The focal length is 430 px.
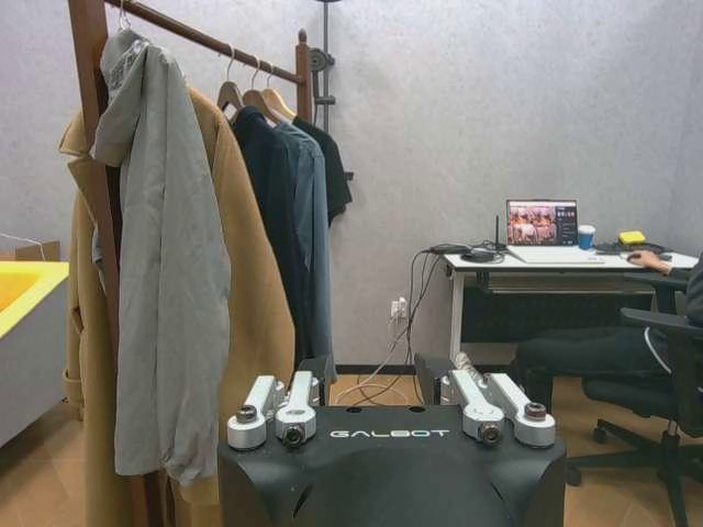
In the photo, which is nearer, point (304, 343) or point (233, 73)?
point (304, 343)

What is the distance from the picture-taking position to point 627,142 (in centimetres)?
219.1

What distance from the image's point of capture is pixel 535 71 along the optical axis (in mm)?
2125

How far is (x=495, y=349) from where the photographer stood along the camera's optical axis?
7.682 feet

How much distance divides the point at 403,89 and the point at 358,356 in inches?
56.44

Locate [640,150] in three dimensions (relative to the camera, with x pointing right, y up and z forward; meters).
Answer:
(1.476, 0.603, 2.199)

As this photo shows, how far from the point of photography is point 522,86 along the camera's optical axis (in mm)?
2139

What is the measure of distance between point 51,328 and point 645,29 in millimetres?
2989

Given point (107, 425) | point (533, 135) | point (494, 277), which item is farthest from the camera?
point (533, 135)

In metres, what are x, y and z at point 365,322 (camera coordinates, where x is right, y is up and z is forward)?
(0.065, -0.298, 2.393)

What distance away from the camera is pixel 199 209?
0.58 meters

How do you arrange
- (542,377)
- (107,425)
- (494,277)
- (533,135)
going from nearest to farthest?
(107,425), (542,377), (494,277), (533,135)

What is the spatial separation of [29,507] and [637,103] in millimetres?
3101

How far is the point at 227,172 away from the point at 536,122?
196.3 cm

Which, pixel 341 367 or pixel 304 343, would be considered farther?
pixel 341 367

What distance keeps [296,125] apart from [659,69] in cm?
203.8

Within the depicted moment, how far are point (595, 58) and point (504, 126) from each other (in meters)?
0.54

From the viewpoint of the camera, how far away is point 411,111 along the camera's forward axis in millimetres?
2167

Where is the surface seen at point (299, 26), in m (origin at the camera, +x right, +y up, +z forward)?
(-0.258, 1.150, 2.044)

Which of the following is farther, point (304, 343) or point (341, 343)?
point (341, 343)

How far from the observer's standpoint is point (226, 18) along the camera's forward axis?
208.2 cm

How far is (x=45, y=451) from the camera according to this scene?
5.723 ft

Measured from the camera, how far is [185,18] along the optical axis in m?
2.06
